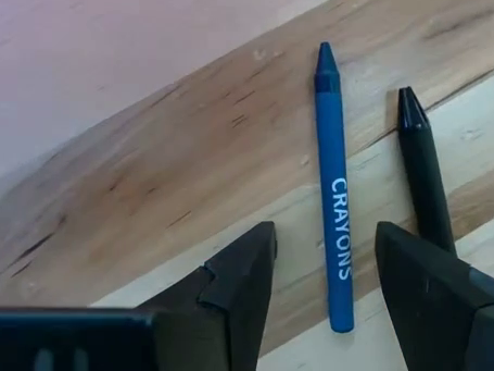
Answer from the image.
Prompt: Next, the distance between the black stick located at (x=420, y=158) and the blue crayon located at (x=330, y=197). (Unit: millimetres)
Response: 31

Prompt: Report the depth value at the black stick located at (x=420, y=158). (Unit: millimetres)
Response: 109

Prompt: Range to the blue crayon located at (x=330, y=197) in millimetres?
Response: 108

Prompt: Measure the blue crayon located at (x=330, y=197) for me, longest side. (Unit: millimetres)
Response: 91

